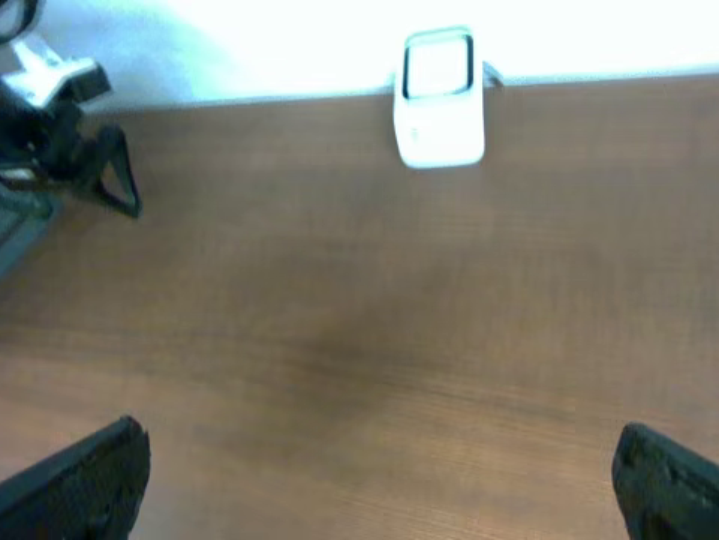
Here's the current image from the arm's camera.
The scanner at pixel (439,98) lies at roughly 48.7 centimeters from the camera.
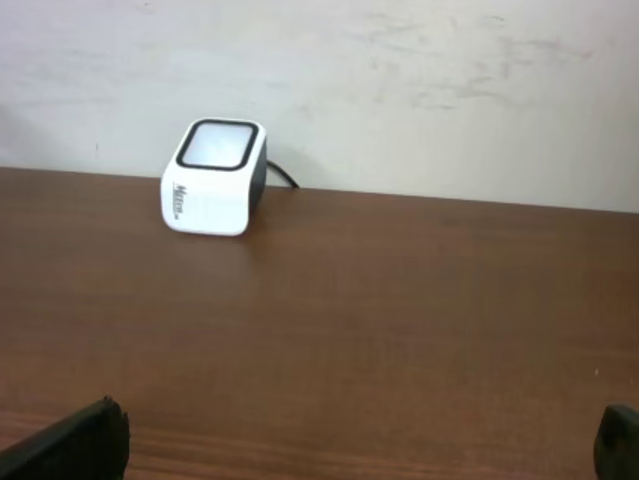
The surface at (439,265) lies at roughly 47.6 centimeters from the camera.
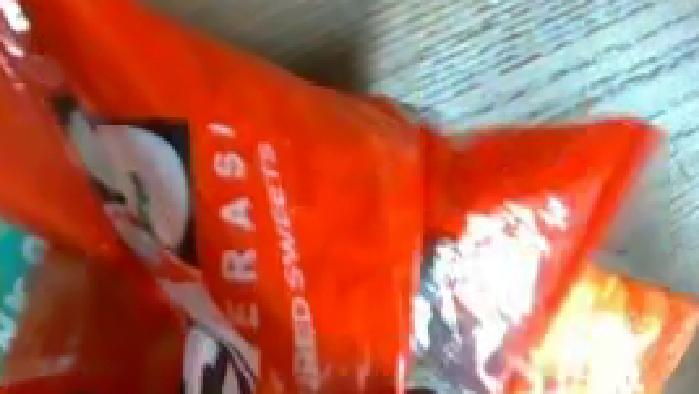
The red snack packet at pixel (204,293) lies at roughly 10.3 centimeters from the camera.
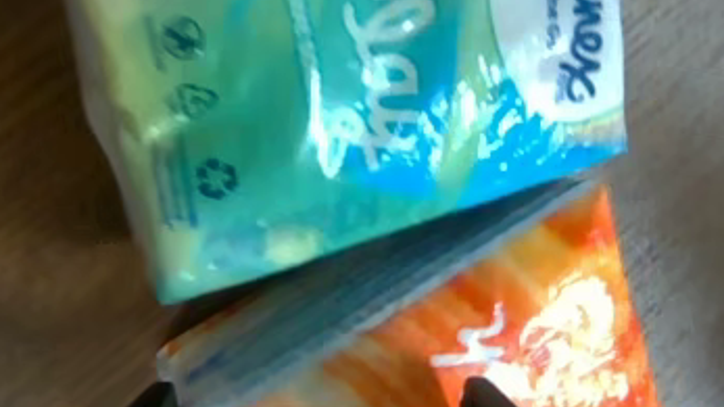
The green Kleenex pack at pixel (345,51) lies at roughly 8.1 centimeters from the camera.
